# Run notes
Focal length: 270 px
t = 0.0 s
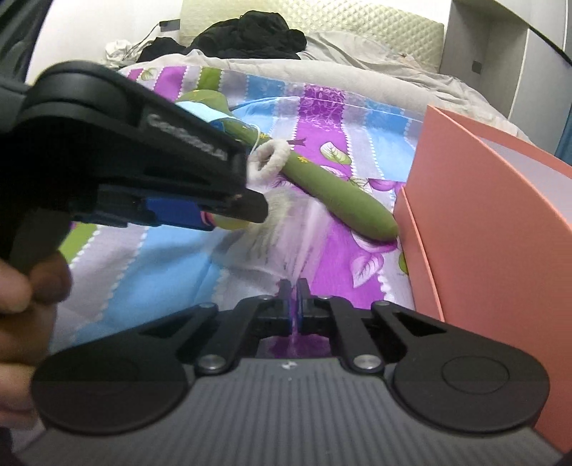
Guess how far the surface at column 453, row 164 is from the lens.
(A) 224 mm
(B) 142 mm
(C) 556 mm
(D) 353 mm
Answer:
B
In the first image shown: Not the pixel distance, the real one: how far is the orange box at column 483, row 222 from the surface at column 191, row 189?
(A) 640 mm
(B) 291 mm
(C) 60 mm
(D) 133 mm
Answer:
D
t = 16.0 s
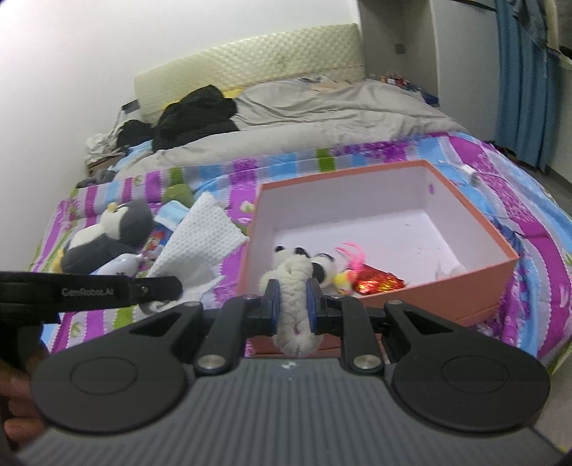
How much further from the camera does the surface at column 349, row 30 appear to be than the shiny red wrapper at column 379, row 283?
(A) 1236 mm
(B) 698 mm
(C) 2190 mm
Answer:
A
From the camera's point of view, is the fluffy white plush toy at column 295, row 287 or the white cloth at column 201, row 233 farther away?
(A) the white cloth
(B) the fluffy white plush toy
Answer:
A
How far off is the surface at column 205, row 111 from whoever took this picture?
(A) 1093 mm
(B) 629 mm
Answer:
A
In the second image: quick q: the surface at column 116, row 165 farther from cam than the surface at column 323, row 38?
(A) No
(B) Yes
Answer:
A
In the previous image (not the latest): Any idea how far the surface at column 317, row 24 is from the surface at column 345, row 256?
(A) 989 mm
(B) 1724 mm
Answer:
B
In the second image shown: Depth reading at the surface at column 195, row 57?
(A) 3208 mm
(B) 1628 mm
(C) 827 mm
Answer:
B
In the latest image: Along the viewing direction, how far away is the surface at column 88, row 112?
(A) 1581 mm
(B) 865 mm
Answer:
A
